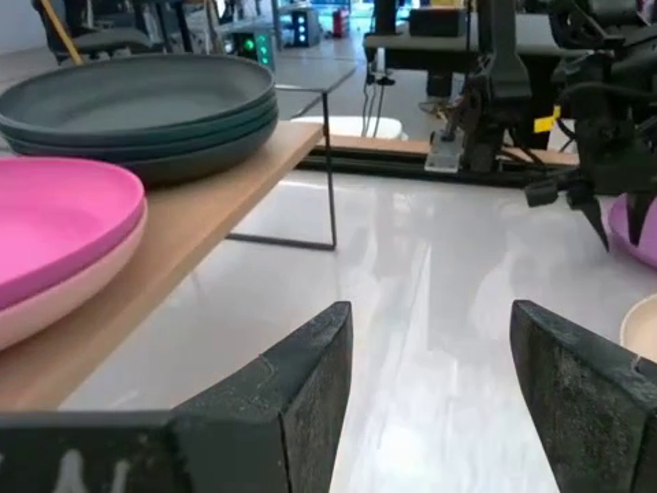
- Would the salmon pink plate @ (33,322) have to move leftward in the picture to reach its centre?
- no
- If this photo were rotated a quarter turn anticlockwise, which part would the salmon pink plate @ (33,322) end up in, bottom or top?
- bottom
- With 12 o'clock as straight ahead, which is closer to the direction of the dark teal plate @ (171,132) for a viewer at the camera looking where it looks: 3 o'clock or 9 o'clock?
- 9 o'clock
